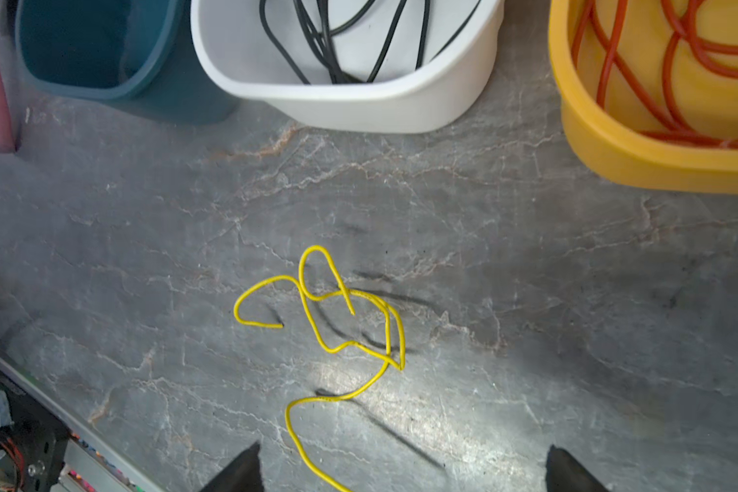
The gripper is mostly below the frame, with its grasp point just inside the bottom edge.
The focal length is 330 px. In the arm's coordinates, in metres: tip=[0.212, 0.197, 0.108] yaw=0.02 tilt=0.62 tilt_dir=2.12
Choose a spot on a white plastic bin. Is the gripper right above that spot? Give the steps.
White plastic bin: pixel (225, 47)
Spot straight below the gripper: (458, 385)
Error right in the picture: about -0.116 m
Error up in the picture: about 0.175 m
Picture right, in the arm's axes = (cos(yaw), sin(yaw)) = (cos(0.02), sin(0.02)) = (1.000, 0.020)
Picture up, in the arm's axes = (-sin(yaw), cos(yaw)) = (-0.020, 1.000)
Move = error right * picture right + error up * picture up = -0.116 * (1.000, 0.020) + 0.175 * (-0.020, 1.000) = (-0.120, 0.173) m
Target = tip + move = (0.212, 0.197) + (-0.120, 0.173) = (0.092, 0.370) m
Distance to move = sqrt((-0.120)^2 + 0.173^2) = 0.211 m
Lined up (within 0.02 m)? 0.211 >= 0.02, so no
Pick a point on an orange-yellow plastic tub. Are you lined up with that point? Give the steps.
Orange-yellow plastic tub: pixel (726, 107)
Spot straight below the gripper: (458, 385)
Error right in the picture: about 0.123 m
Error up in the picture: about 0.125 m
Picture right, in the arm's axes = (cos(yaw), sin(yaw)) = (cos(0.02), sin(0.02)) = (1.000, 0.020)
Picture up, in the arm's axes = (-sin(yaw), cos(yaw)) = (-0.020, 1.000)
Move = error right * picture right + error up * picture up = 0.123 * (1.000, 0.020) + 0.125 * (-0.020, 1.000) = (0.120, 0.127) m
Target = tip + move = (0.212, 0.197) + (0.120, 0.127) = (0.332, 0.324) m
Distance to move = sqrt(0.120^2 + 0.127^2) = 0.175 m
Lined up (within 0.02 m)? 0.175 >= 0.02, so no
